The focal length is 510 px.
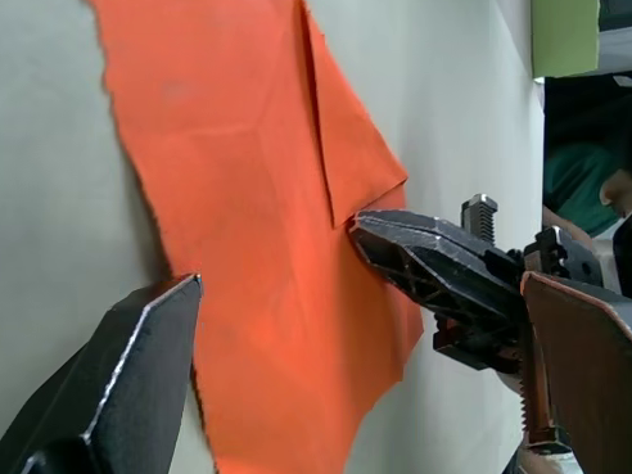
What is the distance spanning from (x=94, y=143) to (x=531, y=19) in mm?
566

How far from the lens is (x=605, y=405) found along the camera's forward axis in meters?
0.072

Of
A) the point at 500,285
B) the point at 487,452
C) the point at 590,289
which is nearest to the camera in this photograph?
the point at 590,289

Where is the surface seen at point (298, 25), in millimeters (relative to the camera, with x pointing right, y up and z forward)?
(-5, 62, 151)

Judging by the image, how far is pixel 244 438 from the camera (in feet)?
0.393

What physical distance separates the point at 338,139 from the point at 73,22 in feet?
0.307

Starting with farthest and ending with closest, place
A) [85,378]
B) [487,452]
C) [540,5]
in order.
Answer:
[540,5]
[487,452]
[85,378]

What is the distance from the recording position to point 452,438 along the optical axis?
0.281 meters

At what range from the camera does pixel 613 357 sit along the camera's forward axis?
7.1cm

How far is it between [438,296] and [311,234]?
0.195ft

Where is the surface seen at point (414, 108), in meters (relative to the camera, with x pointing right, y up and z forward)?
(0.047, 0.061, 0.242)

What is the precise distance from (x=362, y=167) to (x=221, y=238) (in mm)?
83

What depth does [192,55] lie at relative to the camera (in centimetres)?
11.2

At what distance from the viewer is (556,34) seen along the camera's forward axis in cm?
52.9

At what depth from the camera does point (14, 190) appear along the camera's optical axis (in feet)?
0.268

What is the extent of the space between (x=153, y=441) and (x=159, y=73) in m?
0.071

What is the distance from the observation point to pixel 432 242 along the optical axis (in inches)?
7.03

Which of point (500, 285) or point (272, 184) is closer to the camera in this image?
point (272, 184)

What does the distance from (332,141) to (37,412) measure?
0.124 m

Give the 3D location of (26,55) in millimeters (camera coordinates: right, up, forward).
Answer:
(-47, 30, 84)

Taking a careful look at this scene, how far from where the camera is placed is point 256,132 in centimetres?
12.9

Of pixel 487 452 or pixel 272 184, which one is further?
pixel 487 452

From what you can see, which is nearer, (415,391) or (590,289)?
(590,289)
